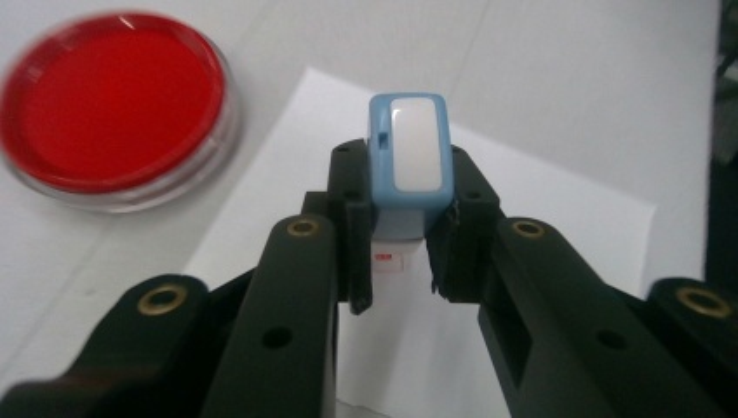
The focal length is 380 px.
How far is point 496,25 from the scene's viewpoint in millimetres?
175

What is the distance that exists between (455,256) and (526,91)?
4.23 inches

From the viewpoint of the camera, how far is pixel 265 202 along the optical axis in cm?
13.5

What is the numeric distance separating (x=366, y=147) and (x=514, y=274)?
54 millimetres

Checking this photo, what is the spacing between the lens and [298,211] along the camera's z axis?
0.440 feet

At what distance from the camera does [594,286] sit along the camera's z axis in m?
0.062

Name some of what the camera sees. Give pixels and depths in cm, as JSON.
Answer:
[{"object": "blue stamp", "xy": [409, 152], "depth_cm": 9.0}, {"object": "paper", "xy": [576, 213], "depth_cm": 14.0}, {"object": "red dish", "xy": [112, 105], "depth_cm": 13.2}]

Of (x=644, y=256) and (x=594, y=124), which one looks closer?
(x=644, y=256)

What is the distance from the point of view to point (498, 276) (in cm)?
8.1

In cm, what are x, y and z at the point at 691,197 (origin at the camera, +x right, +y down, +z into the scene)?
(12.7, -0.4, 14.6)

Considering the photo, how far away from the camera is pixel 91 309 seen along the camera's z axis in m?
0.118

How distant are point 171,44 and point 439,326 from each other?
14.3cm

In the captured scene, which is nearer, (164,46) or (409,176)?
(409,176)

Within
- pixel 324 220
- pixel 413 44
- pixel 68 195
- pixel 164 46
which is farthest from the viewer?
pixel 413 44

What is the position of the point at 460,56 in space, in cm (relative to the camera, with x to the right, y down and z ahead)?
(4.1, -6.7, 16.6)

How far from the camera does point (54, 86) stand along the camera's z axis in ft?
0.436

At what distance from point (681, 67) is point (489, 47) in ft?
0.293

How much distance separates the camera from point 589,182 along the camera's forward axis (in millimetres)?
146
